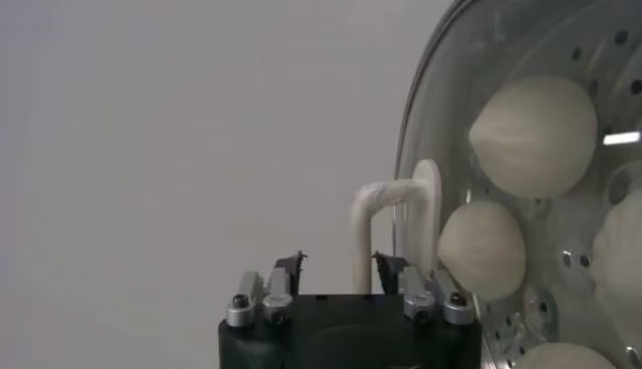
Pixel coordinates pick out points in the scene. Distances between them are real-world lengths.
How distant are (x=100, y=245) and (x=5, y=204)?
5.33 inches

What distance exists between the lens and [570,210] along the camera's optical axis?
0.202 meters

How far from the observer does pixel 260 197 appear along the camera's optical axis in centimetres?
48.9

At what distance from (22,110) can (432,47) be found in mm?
540

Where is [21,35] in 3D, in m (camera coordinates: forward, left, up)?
(0.447, 0.411, 0.205)

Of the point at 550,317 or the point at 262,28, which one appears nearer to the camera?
the point at 550,317

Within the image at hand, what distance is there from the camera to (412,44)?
1.621ft

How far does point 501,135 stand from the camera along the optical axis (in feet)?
0.675

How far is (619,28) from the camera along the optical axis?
16.4 centimetres

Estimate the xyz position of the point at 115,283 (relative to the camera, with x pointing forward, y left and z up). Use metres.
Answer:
(0.468, 0.296, -0.139)

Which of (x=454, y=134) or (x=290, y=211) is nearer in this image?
(x=454, y=134)

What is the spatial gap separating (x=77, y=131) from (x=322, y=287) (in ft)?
1.361

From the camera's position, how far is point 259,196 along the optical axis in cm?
48.9

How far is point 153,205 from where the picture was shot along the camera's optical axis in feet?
1.547

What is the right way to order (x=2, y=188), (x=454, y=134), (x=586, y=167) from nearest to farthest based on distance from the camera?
1. (x=586, y=167)
2. (x=454, y=134)
3. (x=2, y=188)

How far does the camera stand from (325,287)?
0.500m

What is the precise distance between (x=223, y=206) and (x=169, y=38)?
0.835 ft
